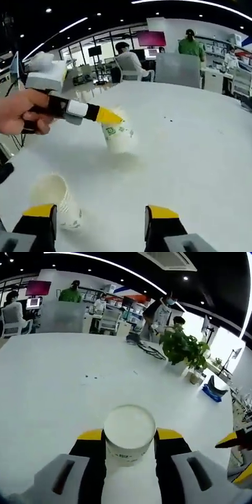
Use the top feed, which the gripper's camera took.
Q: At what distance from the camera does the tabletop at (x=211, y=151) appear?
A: I'd say 32.9 cm.
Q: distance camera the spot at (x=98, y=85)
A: Somewhere near 451.2 cm.
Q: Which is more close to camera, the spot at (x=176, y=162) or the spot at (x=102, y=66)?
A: That would be the spot at (x=176, y=162).
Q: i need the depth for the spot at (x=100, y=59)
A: The camera is 513.4 cm from the spot at (x=100, y=59).
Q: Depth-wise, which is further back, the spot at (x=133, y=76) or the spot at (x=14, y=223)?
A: Probably the spot at (x=133, y=76).
